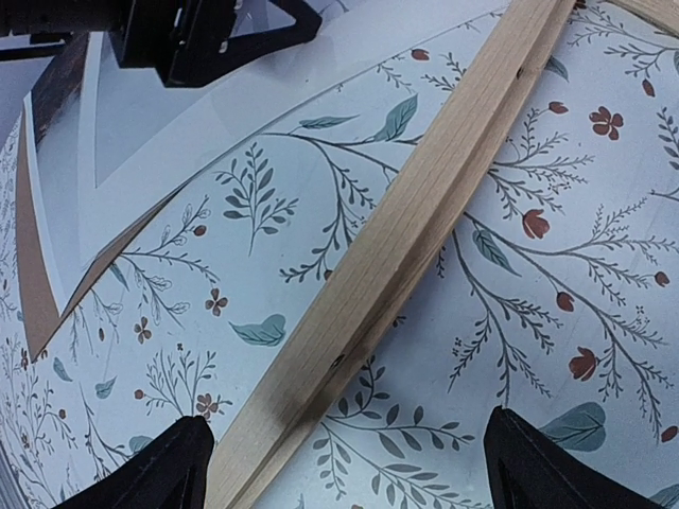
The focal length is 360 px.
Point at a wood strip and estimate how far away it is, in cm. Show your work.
Pixel: (395, 248)
Edge pixels: (359, 233), (422, 275)
Size in the image = sqrt((422 - 359)**2 + (275 - 233)**2) = 76 px
Real size ~ 2.5 cm
Distance = focal length * real size / size in the image = 360 * 2.5 / 76 = 11.8 cm
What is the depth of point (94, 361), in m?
0.183
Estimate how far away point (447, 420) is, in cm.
11.9
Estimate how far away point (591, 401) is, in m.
0.102
